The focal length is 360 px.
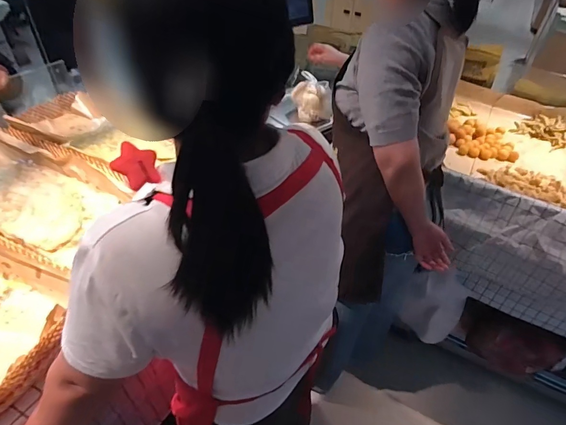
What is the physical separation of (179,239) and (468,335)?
1.552 meters

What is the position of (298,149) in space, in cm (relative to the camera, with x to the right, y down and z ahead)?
(2.2, -8.1, 47.7)

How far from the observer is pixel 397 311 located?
1.317 metres

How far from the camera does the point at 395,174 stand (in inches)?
30.25

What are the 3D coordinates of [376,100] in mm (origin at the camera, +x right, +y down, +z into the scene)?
(186, -218, 710)

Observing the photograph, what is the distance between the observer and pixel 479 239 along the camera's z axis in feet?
3.691

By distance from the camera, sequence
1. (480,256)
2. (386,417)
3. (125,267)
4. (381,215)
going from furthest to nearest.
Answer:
(386,417) > (480,256) > (381,215) > (125,267)

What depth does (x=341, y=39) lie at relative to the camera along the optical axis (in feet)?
5.506

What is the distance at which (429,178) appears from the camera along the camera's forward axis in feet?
2.959

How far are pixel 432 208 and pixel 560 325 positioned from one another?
0.697m

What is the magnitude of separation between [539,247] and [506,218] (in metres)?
0.126

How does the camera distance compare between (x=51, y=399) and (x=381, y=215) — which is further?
(x=381, y=215)

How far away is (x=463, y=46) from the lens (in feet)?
2.832

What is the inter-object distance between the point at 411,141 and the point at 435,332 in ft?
3.008

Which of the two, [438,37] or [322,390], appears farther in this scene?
[322,390]

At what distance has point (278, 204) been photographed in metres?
0.431

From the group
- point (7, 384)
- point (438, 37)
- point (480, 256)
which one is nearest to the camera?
point (7, 384)

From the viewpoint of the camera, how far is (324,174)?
50.8 centimetres

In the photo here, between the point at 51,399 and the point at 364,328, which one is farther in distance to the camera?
the point at 364,328

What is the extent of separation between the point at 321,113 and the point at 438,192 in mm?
460

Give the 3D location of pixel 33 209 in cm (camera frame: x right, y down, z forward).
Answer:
(-63.2, -0.6, 97.8)

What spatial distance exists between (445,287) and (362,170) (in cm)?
66.5

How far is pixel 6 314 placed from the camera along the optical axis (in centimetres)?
79.4
